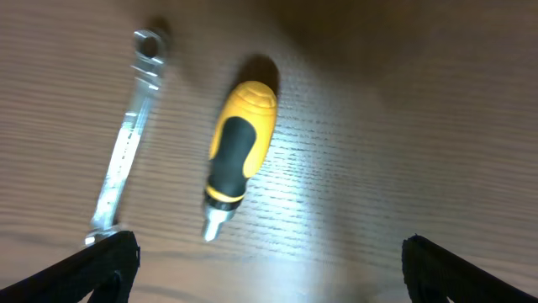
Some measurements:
how far to the steel wrench at pixel <127, 143> from the fingertips
Answer:
About 12.2 cm.
Should the end effector go left or right so it's aligned with the stubby yellow-and-black screwdriver at pixel <239, 143>?
Answer:
Left.
If the gripper moves 3 cm in the direction it points, is it still short of the stubby yellow-and-black screwdriver at pixel <239, 143>, or not? Return a boolean.
Answer:
True
Up or down from the gripper's aim in the wrist cam: how far to the stubby yellow-and-black screwdriver at pixel <239, 143>?
Answer:
Up: 1.5 cm.
